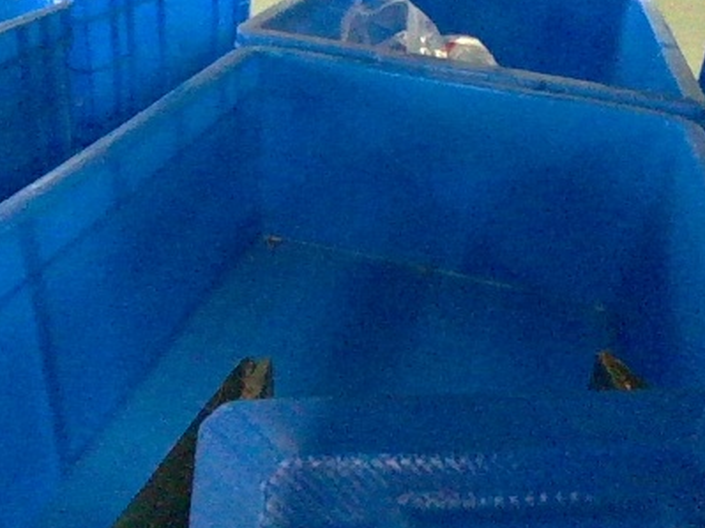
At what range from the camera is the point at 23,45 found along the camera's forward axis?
0.538 meters

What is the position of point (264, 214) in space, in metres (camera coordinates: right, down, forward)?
(-0.071, -0.040, 0.574)

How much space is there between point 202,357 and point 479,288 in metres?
0.213

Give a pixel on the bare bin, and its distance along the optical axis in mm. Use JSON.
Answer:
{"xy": [55, 320], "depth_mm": 329}

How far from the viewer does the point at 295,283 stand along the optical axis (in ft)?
1.761

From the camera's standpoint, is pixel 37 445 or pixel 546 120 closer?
pixel 37 445

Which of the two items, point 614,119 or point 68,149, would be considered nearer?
point 614,119

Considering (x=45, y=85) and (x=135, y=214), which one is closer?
(x=135, y=214)

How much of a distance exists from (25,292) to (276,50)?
0.928 feet

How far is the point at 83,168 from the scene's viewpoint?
330 mm

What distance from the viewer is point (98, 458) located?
379 millimetres

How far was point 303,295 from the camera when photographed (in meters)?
0.526

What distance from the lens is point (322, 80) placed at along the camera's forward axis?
511 millimetres

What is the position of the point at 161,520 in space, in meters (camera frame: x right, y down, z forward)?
(-0.018, 0.024, 0.069)

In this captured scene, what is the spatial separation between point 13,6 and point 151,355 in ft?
1.161

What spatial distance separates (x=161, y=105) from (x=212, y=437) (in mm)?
367

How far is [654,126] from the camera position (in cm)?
46.2

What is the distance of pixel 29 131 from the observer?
0.572 meters
